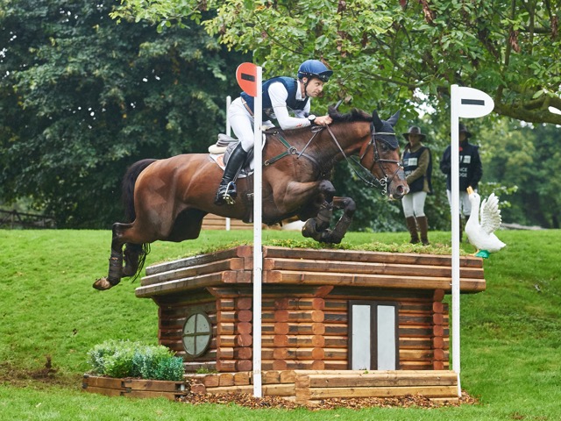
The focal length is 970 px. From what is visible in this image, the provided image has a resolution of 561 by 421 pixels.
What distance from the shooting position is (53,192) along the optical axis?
30.1 meters

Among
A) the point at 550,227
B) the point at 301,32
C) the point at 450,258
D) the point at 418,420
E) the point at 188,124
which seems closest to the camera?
the point at 418,420

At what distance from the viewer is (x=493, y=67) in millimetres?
15664

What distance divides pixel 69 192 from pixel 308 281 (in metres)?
20.0

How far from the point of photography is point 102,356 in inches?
491

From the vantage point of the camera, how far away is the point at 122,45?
27.4 m

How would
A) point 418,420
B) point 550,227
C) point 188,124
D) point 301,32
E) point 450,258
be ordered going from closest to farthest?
point 418,420 → point 450,258 → point 301,32 → point 188,124 → point 550,227

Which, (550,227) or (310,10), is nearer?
(310,10)

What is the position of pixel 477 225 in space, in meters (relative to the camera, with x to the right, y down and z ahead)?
(2.82, 0.22, 13.91)

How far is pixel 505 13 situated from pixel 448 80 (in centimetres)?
172

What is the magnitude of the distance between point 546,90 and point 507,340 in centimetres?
408

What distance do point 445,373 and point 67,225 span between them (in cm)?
2109

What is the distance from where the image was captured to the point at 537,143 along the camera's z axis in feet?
171

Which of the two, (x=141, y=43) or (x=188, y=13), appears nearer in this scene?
(x=188, y=13)

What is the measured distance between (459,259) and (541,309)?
204 inches

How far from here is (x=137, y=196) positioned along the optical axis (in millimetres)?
12367

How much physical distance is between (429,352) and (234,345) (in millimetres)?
2578

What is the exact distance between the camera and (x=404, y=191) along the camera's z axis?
432 inches

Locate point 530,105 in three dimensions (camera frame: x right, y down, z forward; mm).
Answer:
(4298, -1799, 16688)

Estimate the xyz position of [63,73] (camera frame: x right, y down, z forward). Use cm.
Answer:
(-594, -376, 2662)

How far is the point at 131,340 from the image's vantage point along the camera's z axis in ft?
52.4

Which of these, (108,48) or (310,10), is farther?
(108,48)

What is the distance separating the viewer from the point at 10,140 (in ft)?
97.8
